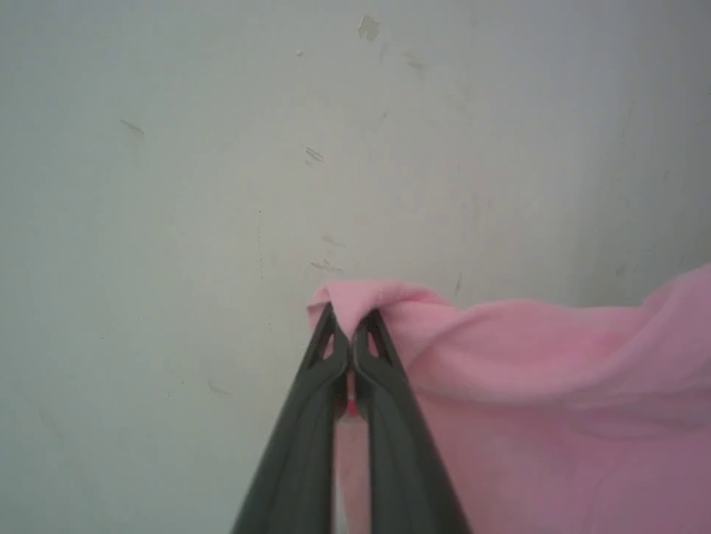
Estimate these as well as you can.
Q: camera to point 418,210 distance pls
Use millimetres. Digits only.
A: 295
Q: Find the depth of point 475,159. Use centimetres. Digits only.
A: 29.4
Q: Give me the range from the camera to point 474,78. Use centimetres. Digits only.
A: 31.4
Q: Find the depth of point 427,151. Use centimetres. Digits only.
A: 29.1
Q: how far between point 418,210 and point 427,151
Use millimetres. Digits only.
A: 48
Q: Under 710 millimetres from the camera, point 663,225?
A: Yes
